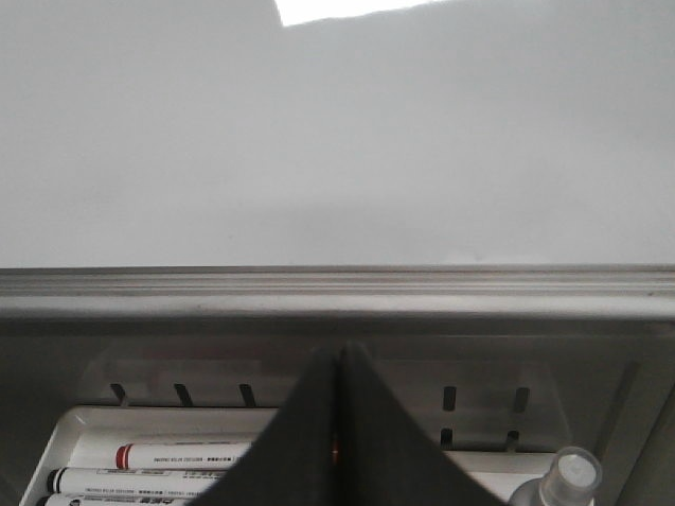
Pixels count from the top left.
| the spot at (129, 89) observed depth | 205mm |
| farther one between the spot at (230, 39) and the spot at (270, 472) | the spot at (230, 39) |
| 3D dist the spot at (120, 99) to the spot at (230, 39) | 49mm |
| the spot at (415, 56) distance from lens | 192mm |
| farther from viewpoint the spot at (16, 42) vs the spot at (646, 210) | the spot at (16, 42) |
